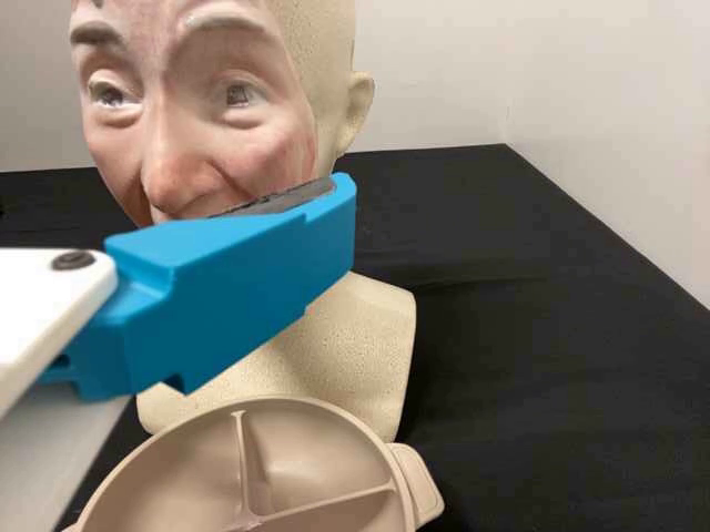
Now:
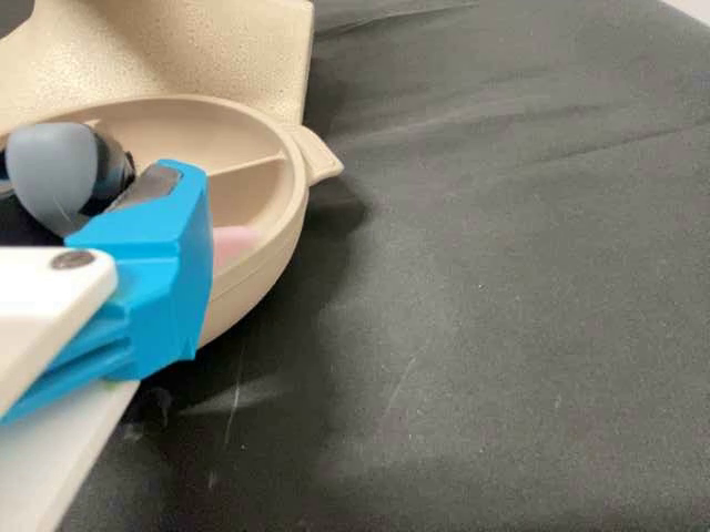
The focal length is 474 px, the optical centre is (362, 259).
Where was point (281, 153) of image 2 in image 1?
[390, 483]
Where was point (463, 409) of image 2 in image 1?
out of view
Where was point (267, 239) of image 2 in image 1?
out of view
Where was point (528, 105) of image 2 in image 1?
[596, 420]
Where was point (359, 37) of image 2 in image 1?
[442, 300]
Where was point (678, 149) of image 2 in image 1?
out of view
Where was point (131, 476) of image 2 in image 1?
out of view
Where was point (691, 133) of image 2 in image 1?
out of view
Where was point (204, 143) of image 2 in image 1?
[324, 439]
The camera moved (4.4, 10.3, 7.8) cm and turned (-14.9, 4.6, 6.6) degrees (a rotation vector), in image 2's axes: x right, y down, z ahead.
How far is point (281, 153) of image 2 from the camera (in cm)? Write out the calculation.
In image 1: (390, 483)
Lens distortion: small
Corrected for the turn = (390, 483) rotated by (14.9, -4.6, -6.6) degrees = (368, 344)
Parallax in y = 344 − 153 = 191 px
Pixels from centre = 344 − 259 = 85 px
Depth = (focal length × move down − pixels from centre × move ahead) / parallax = (474 × 10.3 − 85 × 7.8) / 191 = (4882.2 − 663) / 191 = 4219.2 / 191 = 22.1 cm
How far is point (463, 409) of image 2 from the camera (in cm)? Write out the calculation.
In image 1: out of view, so can't triangulate
Depth ≈ 16.8 cm
